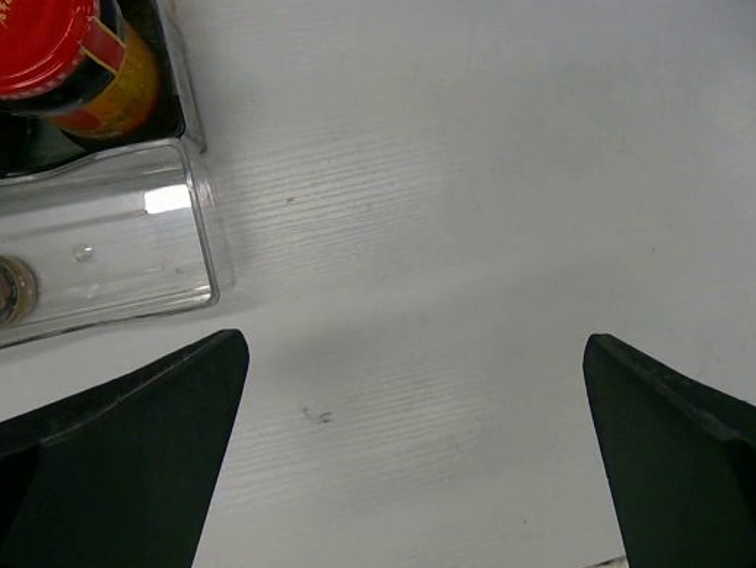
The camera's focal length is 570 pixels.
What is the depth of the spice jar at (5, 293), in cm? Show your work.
Actual size ≈ 3.5 cm
Edge pixels: (5, 257), (5, 324)
Size in the image = 324 - 257 = 67 px
Depth = focal length * actual size / size in the image = 570 * 3.5 / 67 = 29.8 cm
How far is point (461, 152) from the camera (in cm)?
34.7
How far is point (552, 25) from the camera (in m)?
0.354
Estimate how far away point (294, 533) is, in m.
0.336
